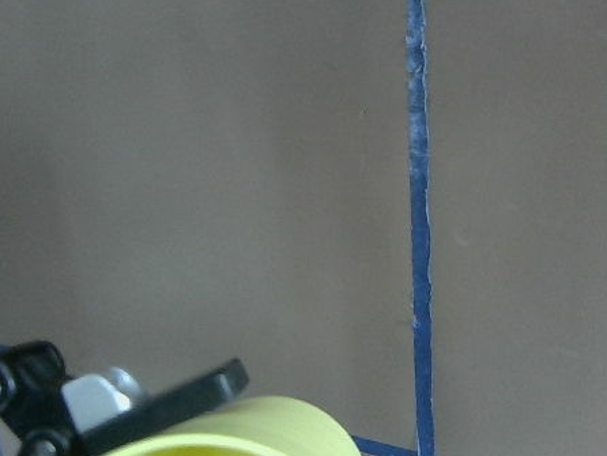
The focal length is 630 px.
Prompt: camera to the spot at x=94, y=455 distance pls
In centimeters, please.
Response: Somewhere near 16.7cm.

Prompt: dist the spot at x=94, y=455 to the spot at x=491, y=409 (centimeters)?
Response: About 21.6cm.

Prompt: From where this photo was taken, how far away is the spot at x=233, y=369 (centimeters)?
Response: It's 17.4cm away.

